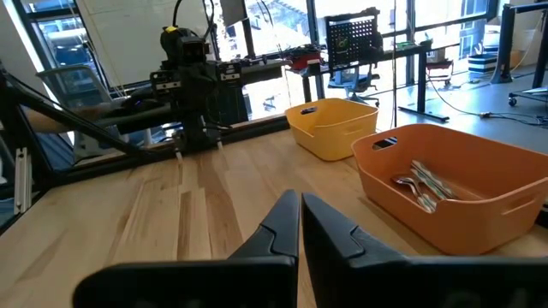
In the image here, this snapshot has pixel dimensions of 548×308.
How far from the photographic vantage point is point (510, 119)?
105.00 inches

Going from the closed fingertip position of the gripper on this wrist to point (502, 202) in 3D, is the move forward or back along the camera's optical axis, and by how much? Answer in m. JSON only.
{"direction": "forward", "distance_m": 0.138}

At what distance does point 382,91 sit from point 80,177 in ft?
11.884

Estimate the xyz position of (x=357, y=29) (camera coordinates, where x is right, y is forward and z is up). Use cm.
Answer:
(65.1, 229.9, 103.7)

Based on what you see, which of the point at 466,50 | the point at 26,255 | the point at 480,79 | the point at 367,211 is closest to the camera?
the point at 367,211

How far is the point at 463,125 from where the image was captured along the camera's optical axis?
273.6 centimetres

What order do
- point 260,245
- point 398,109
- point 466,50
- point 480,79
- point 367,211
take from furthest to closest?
1. point 466,50
2. point 480,79
3. point 398,109
4. point 367,211
5. point 260,245

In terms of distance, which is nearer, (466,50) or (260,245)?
(260,245)

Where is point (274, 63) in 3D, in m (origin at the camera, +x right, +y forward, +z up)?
(-0.020, 1.146, 0.373)

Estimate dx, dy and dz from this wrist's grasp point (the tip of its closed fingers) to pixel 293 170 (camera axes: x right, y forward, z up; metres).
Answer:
(0.017, 0.433, -0.014)

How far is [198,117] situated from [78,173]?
0.323 meters

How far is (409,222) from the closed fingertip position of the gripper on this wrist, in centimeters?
27.2

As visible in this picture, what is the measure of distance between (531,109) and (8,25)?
4747 mm

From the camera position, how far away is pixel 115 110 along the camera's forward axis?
3.533 feet

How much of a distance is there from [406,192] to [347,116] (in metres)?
0.301

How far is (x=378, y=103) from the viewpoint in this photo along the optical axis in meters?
3.649

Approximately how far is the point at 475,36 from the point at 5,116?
5447 millimetres

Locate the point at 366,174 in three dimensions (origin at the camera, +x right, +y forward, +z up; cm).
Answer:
(12.0, 38.3, -2.8)

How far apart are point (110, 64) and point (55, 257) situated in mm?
3305

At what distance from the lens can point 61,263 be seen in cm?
38.4

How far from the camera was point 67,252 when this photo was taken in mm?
406

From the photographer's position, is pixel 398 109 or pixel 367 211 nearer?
pixel 367 211

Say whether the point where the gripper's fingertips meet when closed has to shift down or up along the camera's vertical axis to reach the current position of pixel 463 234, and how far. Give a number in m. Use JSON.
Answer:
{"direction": "down", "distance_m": 0.060}

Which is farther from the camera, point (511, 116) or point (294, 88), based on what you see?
point (294, 88)

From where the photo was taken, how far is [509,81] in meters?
3.699

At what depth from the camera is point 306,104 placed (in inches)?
27.69

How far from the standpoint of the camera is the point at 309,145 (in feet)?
1.925
